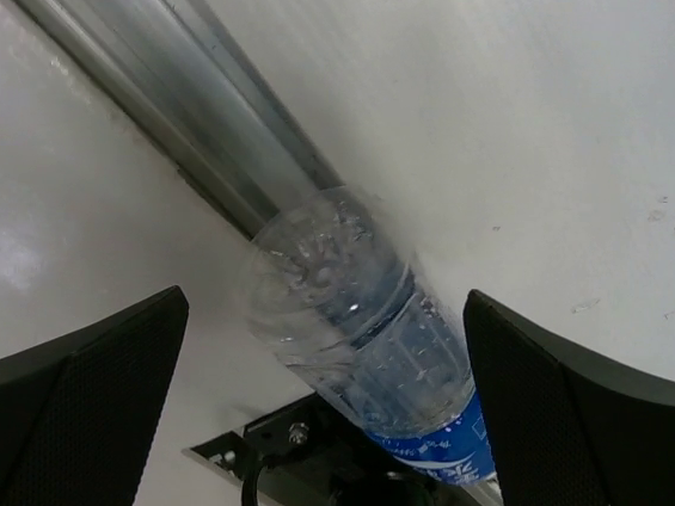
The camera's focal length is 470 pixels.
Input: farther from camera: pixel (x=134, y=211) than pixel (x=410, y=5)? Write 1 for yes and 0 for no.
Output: 1
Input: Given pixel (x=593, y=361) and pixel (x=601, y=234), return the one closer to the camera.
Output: Pixel (x=593, y=361) is in front.
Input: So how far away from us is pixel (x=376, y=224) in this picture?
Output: I'd estimate 7.6 in.
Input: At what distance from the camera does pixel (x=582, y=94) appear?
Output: Looks like 6.5 in.
